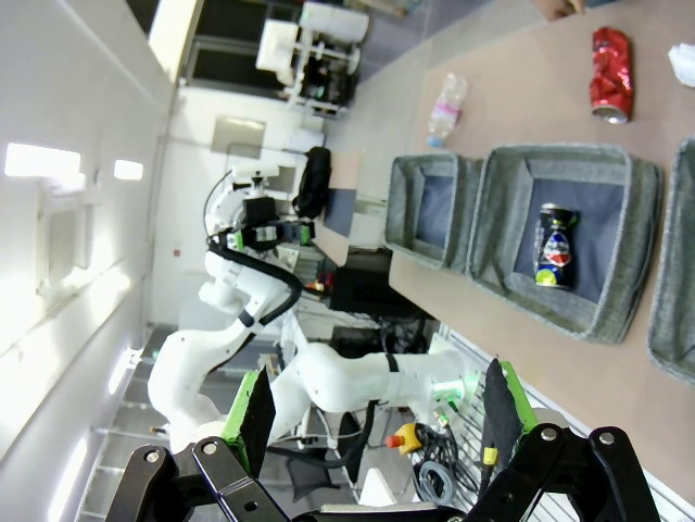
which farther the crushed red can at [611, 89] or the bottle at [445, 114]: The bottle
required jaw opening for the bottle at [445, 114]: 6 cm
